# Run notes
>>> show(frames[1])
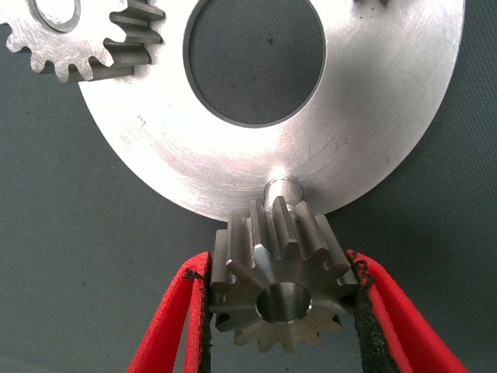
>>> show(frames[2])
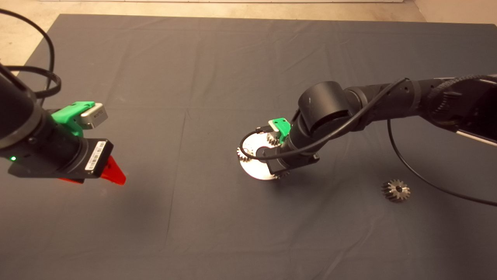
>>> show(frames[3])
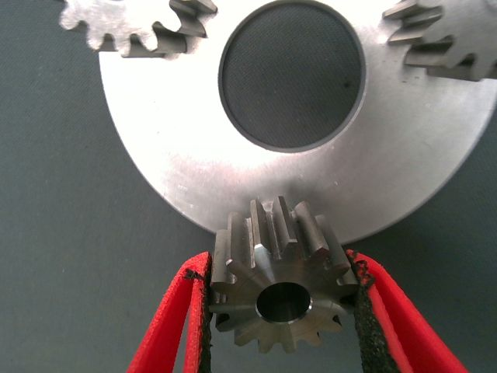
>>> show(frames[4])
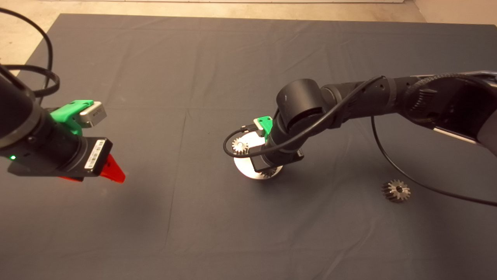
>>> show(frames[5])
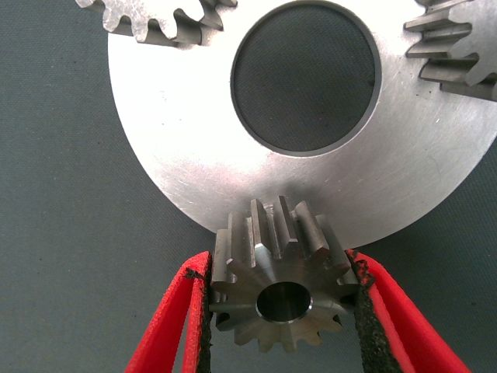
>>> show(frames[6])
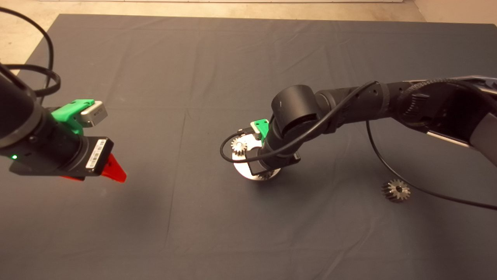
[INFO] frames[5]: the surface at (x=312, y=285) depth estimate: 8 centimetres
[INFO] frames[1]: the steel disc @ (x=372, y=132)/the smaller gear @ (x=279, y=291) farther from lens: the steel disc
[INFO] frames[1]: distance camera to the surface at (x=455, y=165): 13 centimetres
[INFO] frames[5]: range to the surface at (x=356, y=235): 13 centimetres
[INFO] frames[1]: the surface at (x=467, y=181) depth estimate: 13 centimetres
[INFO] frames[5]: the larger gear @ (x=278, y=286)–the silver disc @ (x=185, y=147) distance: 6 centimetres
